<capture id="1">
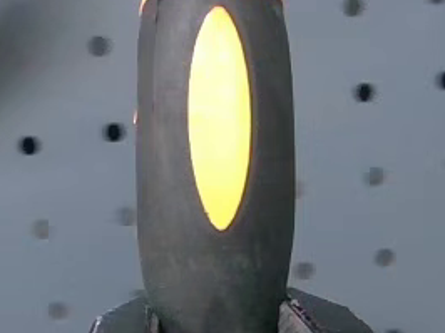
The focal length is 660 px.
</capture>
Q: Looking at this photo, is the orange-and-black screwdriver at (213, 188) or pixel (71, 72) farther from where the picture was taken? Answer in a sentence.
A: When the orange-and-black screwdriver at (213, 188) and pixel (71, 72) are compared by camera distance, the farther is pixel (71, 72).
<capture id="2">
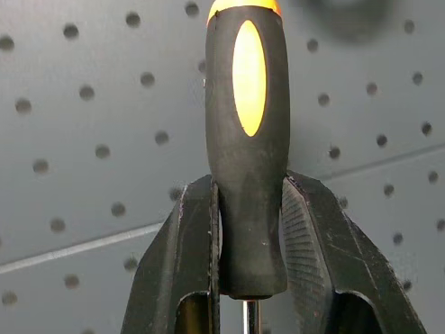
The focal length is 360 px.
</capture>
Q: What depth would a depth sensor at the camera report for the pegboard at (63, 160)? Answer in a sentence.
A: The depth at the pegboard at (63, 160) is 165 mm.
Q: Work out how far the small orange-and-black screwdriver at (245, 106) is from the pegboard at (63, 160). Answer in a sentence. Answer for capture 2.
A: The direct distance between the small orange-and-black screwdriver at (245, 106) and the pegboard at (63, 160) works out to 109 mm.
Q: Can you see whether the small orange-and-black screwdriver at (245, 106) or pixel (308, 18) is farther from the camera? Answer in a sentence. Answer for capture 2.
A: Between pixel (308, 18) and the small orange-and-black screwdriver at (245, 106), the one that lies farther from the camera is pixel (308, 18).
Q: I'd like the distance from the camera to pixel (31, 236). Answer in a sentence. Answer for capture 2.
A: The estimated depth of pixel (31, 236) from the camera is 167 mm.
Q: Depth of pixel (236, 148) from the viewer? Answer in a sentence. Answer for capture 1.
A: In camera coordinates, pixel (236, 148) has a depth of 91 mm.
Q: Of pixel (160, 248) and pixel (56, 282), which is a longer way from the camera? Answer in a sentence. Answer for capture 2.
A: Comparing pixel (160, 248) with pixel (56, 282), the object at greater depth is pixel (56, 282).
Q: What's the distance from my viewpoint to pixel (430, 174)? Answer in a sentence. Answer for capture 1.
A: From the lens, pixel (430, 174) is about 226 mm away.
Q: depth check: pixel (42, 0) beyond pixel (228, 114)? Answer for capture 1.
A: Yes
